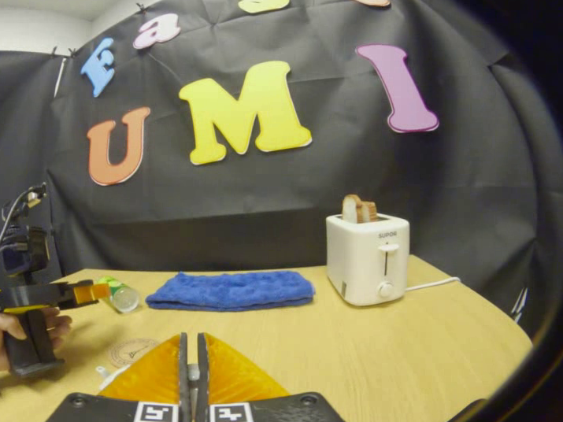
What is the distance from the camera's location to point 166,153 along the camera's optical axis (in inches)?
27.61

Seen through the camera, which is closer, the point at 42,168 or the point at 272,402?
the point at 272,402

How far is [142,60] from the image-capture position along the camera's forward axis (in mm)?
731

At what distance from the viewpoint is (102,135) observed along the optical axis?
0.754m

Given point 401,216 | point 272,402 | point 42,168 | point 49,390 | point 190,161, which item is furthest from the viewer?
point 42,168

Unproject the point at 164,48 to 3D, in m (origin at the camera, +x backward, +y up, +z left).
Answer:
(-0.711, 0.737, 0.375)

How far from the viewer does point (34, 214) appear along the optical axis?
2.267ft

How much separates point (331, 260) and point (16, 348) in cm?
59.1

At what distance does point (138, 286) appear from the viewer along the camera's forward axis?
0.551 metres

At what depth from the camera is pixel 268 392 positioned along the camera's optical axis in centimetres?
7.3

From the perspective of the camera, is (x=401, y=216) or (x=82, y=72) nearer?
(x=401, y=216)

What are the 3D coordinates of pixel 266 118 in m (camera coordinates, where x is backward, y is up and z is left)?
(-0.642, 0.281, 0.025)

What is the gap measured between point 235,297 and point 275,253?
21.3cm

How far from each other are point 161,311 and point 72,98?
48.41 inches

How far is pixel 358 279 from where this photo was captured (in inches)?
15.99

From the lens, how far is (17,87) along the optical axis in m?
0.598

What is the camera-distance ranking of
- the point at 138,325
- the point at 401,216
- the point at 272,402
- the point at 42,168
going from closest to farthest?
the point at 272,402
the point at 138,325
the point at 401,216
the point at 42,168

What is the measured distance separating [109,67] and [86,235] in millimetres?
879

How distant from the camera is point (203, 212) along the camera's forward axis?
26.44 inches

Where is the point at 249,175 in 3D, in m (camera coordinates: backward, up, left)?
(-0.652, 0.106, 0.082)

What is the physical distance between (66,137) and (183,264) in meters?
0.879

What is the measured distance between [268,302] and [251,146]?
1.447 feet

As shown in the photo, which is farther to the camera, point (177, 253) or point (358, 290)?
point (177, 253)
